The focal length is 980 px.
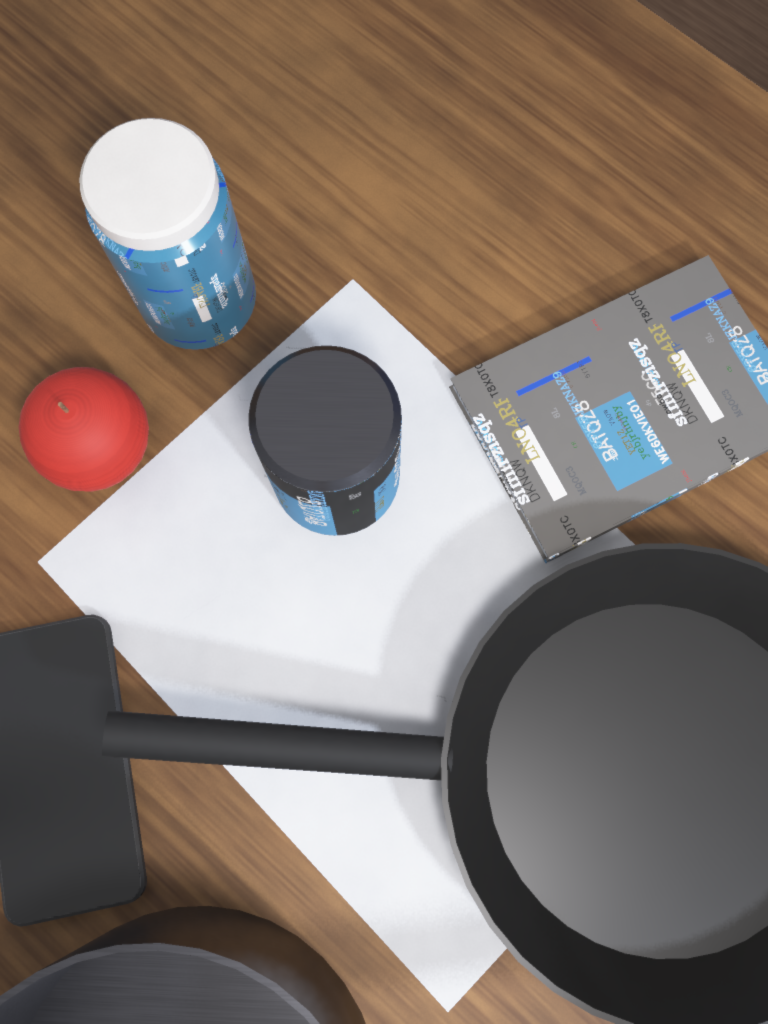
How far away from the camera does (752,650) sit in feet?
1.787

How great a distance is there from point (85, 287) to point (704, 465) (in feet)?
1.268

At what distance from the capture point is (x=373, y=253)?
606 mm

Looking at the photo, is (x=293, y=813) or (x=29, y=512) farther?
(x=29, y=512)

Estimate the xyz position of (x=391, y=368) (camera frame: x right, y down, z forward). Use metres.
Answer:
(0.005, -0.087, 0.589)

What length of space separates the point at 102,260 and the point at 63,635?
233mm

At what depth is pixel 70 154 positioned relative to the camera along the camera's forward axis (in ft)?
2.045

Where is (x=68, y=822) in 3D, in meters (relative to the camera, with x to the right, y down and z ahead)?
(-0.169, 0.166, 0.522)

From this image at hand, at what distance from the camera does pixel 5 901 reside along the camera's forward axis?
0.513 m

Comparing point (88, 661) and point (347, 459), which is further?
point (88, 661)

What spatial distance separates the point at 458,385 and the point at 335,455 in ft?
0.446

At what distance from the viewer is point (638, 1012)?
1.546 feet

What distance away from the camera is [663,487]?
55.6cm

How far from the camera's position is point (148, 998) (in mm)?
506

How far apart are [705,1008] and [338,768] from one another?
0.699 ft

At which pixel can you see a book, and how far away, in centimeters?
(622, 407), 56.7 centimeters

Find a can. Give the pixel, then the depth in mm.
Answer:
(329, 438), 463 mm

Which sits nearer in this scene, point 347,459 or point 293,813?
point 347,459

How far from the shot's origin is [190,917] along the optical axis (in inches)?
18.84
